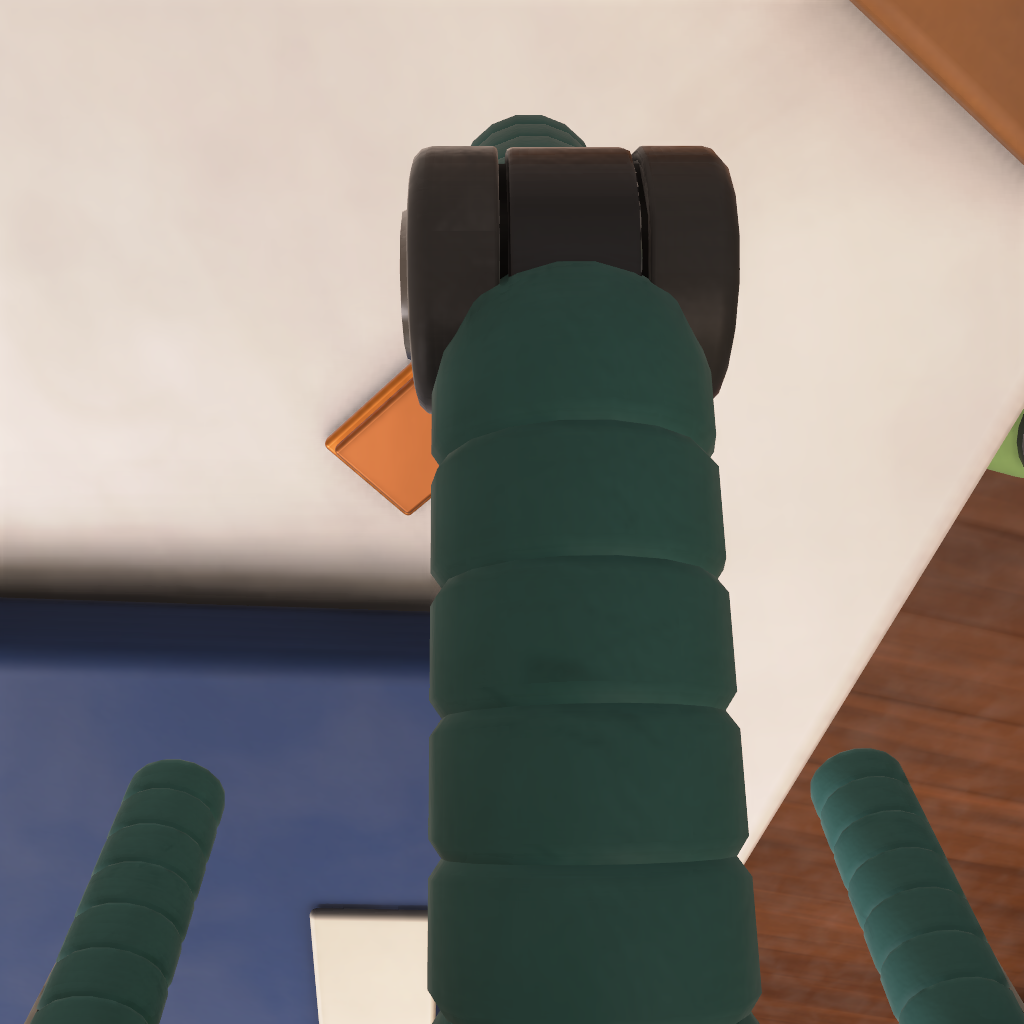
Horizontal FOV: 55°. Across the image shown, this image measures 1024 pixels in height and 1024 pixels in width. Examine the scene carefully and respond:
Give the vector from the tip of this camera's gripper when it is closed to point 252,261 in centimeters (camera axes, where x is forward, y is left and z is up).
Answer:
(9.2, 6.1, 7.3)

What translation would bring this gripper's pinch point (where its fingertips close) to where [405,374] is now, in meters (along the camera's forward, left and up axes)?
(0.104, 0.027, 0.048)

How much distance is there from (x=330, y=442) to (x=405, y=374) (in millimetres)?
27

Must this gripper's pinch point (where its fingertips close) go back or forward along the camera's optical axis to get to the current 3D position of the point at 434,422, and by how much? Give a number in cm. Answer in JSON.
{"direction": "back", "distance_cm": 8.3}

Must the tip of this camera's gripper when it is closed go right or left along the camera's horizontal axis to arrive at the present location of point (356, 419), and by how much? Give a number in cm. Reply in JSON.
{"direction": "left", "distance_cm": 4.0}

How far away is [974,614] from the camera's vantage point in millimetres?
1234

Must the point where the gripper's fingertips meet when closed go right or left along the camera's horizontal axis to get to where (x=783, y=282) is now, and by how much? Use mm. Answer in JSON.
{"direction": "right", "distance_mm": 62}

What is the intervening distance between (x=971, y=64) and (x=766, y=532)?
121mm

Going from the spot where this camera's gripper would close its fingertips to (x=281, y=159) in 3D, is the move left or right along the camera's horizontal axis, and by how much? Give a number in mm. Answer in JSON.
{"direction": "left", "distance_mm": 51}

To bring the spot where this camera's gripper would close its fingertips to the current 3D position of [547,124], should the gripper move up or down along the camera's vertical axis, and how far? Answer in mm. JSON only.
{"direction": "up", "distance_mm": 51}

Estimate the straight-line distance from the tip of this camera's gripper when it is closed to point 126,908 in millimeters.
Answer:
60

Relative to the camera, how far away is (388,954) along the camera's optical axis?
1.023 ft

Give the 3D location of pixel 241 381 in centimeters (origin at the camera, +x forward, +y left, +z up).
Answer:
(23.8, 6.6, 3.2)

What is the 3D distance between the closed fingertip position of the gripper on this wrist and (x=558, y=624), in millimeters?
92

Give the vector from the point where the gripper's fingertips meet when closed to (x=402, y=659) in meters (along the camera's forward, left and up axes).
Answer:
(0.125, 0.030, -0.024)

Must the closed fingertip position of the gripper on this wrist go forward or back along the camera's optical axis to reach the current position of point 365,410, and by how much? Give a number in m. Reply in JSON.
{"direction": "forward", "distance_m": 0.109}

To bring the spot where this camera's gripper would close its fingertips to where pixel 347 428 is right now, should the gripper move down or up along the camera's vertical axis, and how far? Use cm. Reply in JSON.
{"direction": "up", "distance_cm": 3.6}

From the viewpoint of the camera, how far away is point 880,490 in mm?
259

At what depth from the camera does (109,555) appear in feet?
0.87

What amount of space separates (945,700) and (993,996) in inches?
52.36
